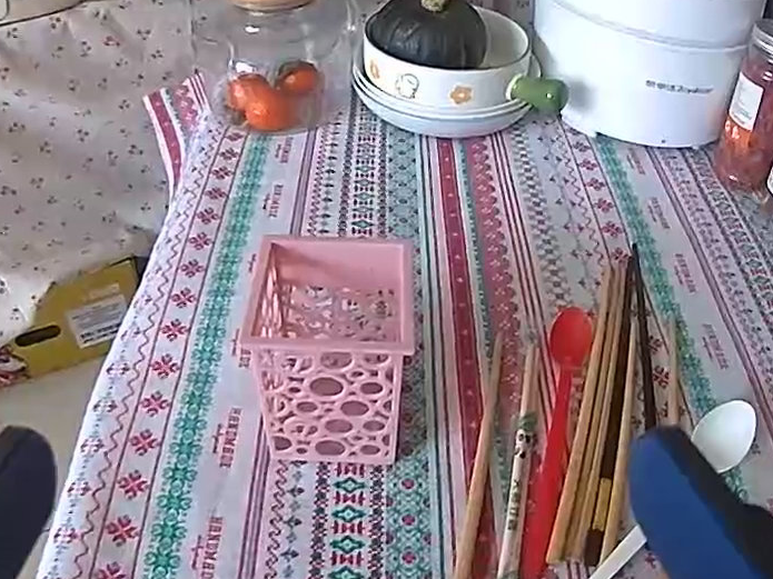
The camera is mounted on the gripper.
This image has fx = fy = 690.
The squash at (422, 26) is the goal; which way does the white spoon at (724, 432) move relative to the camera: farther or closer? farther
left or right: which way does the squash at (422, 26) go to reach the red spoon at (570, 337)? right
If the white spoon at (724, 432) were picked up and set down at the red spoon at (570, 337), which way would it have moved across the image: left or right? left
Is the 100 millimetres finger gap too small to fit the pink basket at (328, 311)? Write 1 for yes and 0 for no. 0
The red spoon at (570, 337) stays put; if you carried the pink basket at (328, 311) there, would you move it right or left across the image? right
